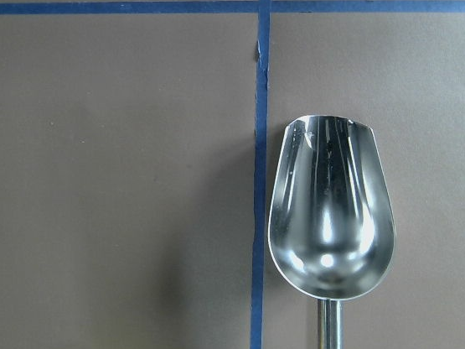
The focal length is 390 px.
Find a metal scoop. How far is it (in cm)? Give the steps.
Position in the image: (330, 222)
Edges: (269, 243), (393, 243)
Apparent size = 393 − 269 = 124 px
Actual size ≈ 9.7 cm
Depth = focal length × actual size ÷ apparent size = 390 × 9.7 ÷ 124 = 30.5 cm
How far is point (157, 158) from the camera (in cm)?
34.5
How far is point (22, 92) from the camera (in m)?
0.348
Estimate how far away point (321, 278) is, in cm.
31.2
